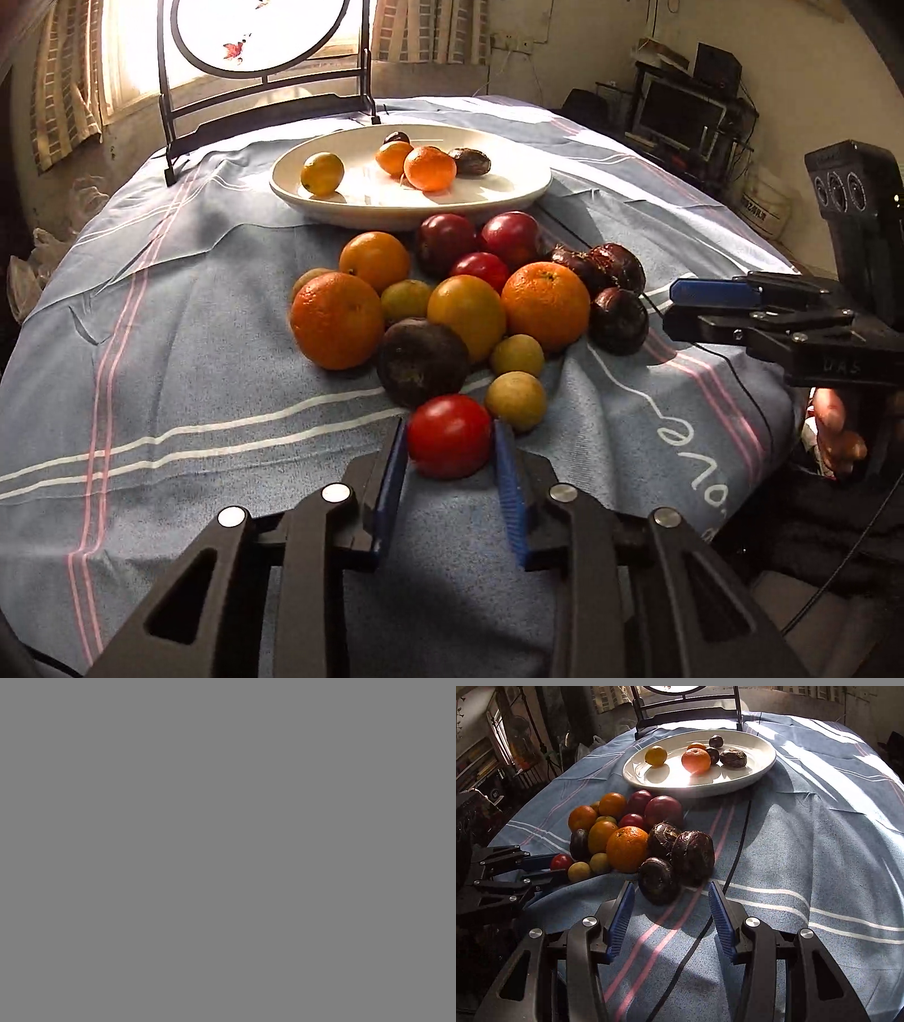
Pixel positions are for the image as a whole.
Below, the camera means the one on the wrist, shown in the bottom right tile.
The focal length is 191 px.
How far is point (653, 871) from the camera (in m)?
0.146
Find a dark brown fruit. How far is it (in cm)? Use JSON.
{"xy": [659, 880], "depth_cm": 14.2}
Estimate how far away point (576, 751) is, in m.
1.218
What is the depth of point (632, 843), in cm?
16.7
